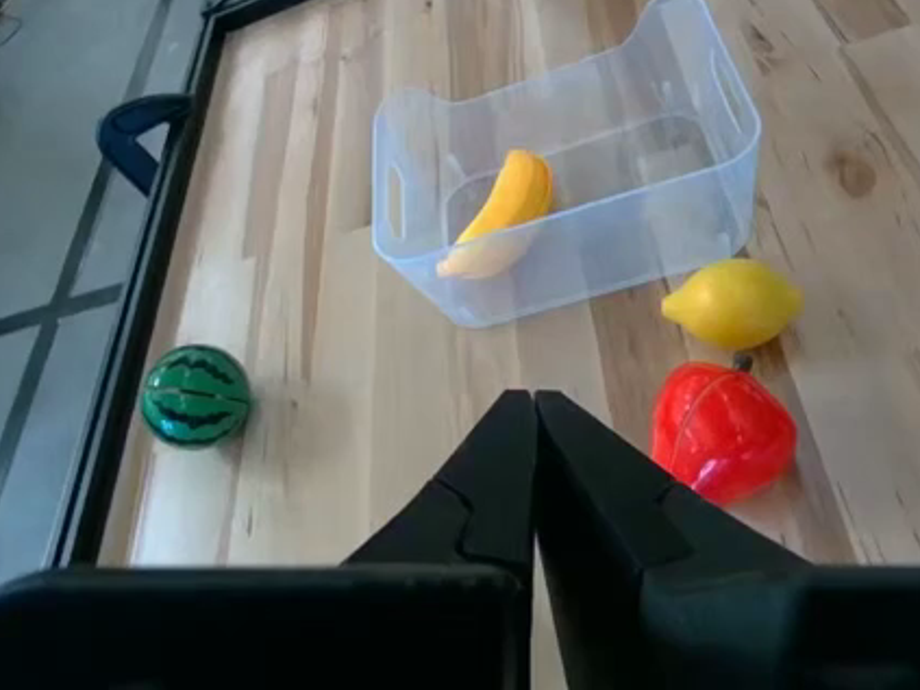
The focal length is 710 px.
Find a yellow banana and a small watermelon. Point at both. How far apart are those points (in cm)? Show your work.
Yellow banana: pixel (520, 196), depth ≈ 40.9 cm
Small watermelon: pixel (196, 397), depth ≈ 40.1 cm
Gap in the image plane ≈ 21.8 cm
Depth gap = 40.9 - 40.1 = 0.8 cm
Distance = sqrt(gap in the image plane^2 + depth gap^2) = sqrt(21.8^2 + 0.8^2) = 21.8 cm
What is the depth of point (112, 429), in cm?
46.2
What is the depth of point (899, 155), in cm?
37.4
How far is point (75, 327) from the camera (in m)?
2.094
